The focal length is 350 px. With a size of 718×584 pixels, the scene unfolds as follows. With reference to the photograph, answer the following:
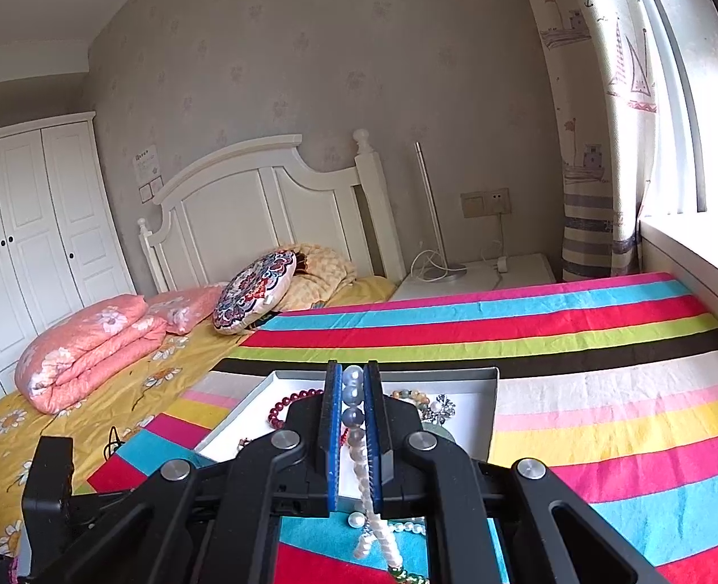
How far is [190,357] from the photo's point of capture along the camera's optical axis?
109.1 centimetres

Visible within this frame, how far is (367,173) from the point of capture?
4.000ft

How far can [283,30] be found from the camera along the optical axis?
1156 millimetres

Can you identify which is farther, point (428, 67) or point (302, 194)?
point (302, 194)

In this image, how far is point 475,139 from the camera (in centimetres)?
107.6

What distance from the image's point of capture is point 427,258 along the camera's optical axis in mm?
1265

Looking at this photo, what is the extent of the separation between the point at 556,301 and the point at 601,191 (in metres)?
0.450

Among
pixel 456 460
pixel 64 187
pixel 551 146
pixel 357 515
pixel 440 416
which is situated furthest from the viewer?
pixel 64 187

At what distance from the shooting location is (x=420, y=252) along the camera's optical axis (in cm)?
129.8

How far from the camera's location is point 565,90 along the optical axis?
68.6cm

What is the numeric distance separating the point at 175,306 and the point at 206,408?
1.251 meters

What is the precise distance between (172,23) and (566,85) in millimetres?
1955

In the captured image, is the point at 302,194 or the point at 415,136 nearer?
the point at 415,136

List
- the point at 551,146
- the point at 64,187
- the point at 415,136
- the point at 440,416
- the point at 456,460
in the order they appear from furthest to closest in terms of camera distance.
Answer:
the point at 64,187 > the point at 415,136 > the point at 551,146 > the point at 440,416 > the point at 456,460

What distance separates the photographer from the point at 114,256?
2.028 metres

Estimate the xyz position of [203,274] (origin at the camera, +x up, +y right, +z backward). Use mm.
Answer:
(95, -840, -1760)

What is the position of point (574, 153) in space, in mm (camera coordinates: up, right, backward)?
(353, 562, -730)

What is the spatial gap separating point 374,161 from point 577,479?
116.9cm

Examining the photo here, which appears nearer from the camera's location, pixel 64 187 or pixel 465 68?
pixel 465 68

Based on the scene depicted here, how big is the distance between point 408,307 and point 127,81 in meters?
2.277

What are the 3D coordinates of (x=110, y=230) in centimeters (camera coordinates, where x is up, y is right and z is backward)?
(43.0, -175.7, -200.1)

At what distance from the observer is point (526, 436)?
27.6cm

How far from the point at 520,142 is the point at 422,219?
18.17 inches
